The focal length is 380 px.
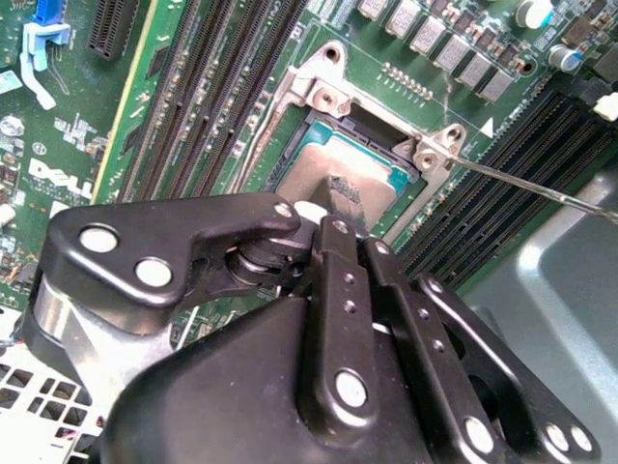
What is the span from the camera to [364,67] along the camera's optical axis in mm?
134

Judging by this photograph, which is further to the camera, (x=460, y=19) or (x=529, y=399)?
(x=460, y=19)

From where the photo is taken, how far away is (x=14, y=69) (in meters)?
0.133

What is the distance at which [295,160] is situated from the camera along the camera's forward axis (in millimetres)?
146

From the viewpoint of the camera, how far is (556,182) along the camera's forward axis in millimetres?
156

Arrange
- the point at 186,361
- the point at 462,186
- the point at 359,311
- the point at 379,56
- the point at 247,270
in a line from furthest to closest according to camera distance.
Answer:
the point at 462,186
the point at 379,56
the point at 247,270
the point at 359,311
the point at 186,361

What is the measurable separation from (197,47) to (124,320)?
0.098 m

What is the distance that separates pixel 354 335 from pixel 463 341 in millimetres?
49

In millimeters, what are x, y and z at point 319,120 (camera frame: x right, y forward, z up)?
(4, 139, 40)

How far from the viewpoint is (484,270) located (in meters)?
0.186

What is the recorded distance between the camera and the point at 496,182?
6.17 inches

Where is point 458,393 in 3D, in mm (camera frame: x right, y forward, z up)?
(29, 74, -32)

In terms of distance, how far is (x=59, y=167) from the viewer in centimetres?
15.5

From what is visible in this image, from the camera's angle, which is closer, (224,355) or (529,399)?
(224,355)

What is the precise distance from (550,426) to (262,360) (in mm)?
68

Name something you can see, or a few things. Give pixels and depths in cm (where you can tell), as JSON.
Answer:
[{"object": "thin wire locking lever", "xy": [525, 184]}, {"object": "cpu", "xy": [318, 163], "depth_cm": 14.6}]

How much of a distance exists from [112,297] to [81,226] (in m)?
0.016

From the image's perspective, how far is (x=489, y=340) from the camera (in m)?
0.106
